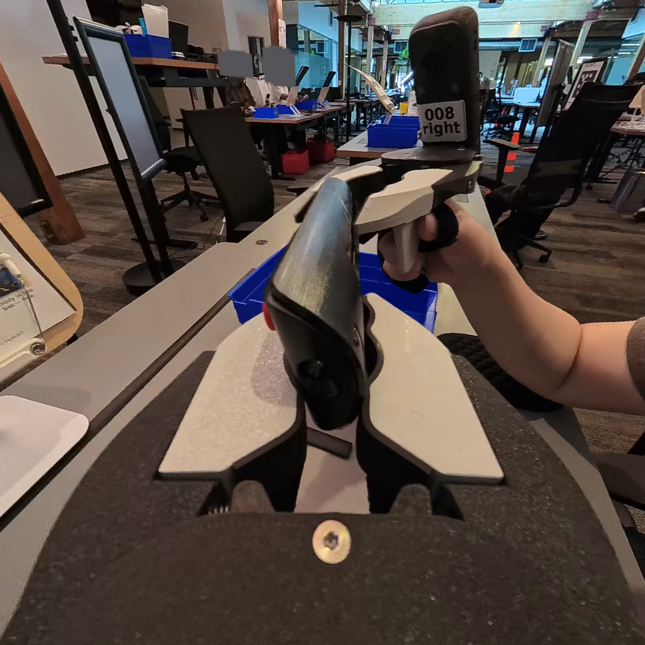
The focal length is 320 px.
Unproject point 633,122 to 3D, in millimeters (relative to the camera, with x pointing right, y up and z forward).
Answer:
(3356, 2156, 3268)

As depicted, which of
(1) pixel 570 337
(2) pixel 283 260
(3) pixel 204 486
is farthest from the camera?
(1) pixel 570 337

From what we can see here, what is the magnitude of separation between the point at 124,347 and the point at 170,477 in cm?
54.7

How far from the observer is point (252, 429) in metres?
0.072

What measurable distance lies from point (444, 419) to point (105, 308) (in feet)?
7.298

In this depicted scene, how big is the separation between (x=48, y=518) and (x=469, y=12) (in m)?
0.543

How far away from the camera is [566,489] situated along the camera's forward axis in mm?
60

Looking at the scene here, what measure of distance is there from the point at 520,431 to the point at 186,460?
0.238 feet

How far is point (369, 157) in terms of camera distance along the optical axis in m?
1.770

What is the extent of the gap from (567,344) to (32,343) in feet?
1.792

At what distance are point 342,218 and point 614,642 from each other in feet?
0.419

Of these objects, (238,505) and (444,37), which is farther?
(444,37)

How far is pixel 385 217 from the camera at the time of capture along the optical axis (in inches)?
6.89

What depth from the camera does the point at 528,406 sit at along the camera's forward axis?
40.7 cm

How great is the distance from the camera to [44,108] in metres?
3.961

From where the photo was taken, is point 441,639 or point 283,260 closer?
point 441,639

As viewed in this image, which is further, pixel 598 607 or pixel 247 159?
pixel 247 159

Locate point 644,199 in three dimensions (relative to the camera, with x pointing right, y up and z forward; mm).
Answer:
(3340, 1275, 3155)

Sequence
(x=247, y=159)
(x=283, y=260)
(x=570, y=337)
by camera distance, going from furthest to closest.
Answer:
(x=247, y=159)
(x=570, y=337)
(x=283, y=260)

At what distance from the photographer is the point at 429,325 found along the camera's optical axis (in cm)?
48.3

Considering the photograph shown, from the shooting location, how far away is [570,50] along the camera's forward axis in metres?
1.296

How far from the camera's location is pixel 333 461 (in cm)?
36.6

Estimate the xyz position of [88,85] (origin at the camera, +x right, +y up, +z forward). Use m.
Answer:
(-1.080, 1.096, 1.507)
